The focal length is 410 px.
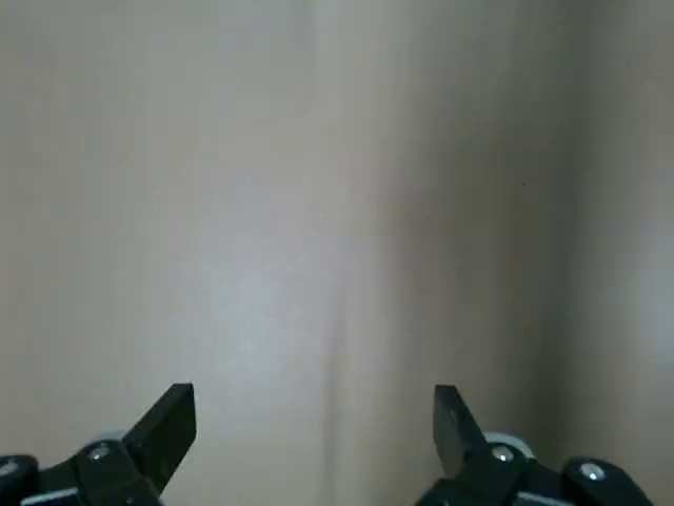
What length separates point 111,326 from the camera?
0.630 m

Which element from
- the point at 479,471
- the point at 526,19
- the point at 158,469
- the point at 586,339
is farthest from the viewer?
the point at 586,339

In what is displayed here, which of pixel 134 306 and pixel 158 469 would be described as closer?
pixel 158 469

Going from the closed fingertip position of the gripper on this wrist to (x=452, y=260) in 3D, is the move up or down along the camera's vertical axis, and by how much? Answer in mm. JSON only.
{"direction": "up", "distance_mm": 48}

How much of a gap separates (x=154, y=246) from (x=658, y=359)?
80.2 cm

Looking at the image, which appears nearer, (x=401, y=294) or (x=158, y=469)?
(x=158, y=469)

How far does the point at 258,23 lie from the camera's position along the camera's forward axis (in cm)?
59.1

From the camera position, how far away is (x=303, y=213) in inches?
24.22

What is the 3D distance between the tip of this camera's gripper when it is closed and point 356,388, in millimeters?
508

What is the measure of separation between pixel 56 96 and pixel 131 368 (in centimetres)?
42.4

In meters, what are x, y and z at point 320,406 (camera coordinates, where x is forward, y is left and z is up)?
(0.642, 0.029, -0.232)

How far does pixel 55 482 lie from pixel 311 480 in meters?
0.637

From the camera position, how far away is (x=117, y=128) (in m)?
0.604

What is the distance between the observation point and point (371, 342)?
2.076 feet

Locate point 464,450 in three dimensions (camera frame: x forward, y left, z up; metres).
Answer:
(0.104, -0.032, -0.049)

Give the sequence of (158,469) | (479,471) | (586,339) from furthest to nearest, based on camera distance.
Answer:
(586,339) → (158,469) → (479,471)

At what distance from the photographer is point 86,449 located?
9.7cm

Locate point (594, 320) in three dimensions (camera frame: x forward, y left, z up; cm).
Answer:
(63.0, -39.7, -9.6)

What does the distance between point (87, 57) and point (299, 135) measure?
1.086ft

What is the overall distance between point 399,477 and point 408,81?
614mm

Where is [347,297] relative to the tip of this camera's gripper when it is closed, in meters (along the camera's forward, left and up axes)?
(0.470, -0.021, -0.009)

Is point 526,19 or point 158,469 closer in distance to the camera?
point 158,469

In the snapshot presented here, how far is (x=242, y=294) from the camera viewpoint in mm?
626

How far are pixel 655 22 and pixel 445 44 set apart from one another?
0.304 meters

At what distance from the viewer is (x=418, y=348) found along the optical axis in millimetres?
634

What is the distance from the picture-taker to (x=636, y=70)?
1.960ft

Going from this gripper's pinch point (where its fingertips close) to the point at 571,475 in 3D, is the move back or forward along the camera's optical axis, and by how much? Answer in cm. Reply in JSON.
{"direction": "back", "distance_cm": 6.8}
